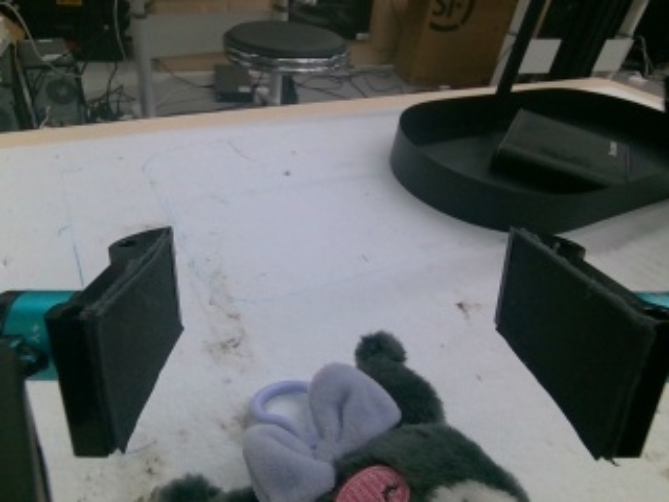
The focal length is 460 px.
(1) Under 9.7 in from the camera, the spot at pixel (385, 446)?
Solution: Yes
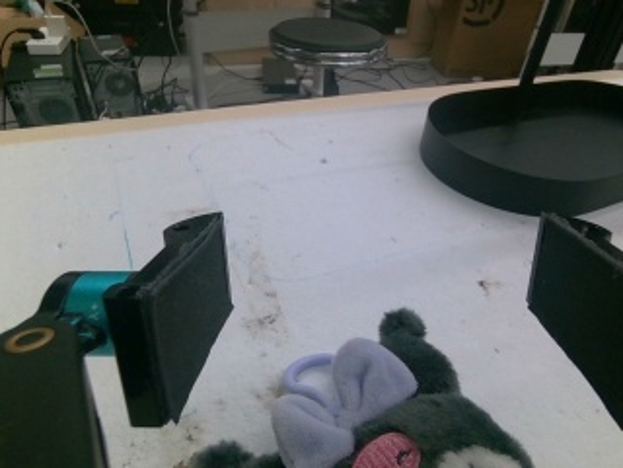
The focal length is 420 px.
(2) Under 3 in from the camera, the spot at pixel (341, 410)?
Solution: No
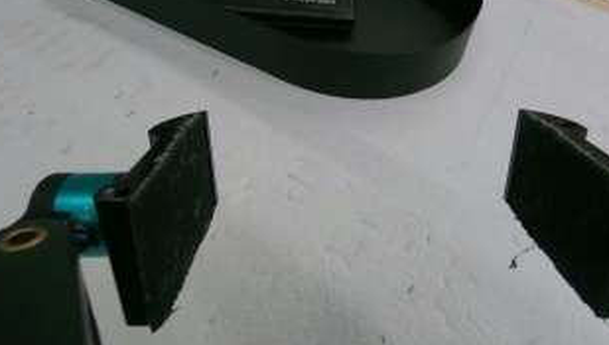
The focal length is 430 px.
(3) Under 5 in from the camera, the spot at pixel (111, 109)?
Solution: No
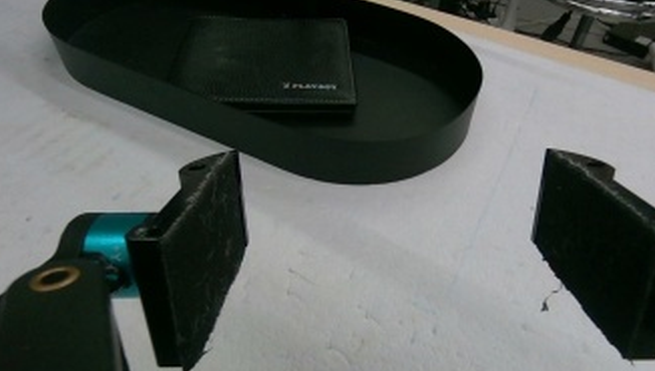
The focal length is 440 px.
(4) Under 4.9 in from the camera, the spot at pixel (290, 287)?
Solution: No
